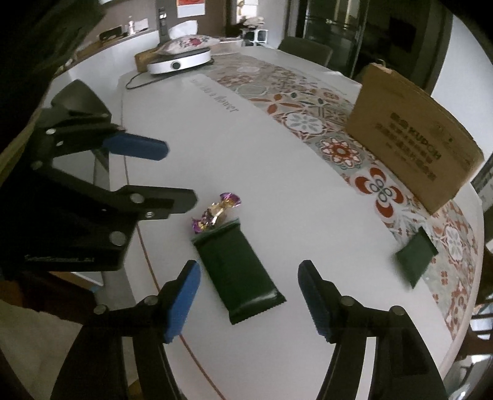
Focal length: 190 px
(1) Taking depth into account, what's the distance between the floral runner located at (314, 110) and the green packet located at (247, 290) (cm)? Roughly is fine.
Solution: Around 37 centimetres.
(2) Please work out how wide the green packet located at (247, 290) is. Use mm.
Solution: Around 46 millimetres.
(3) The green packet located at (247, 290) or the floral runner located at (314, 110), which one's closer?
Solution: The green packet.
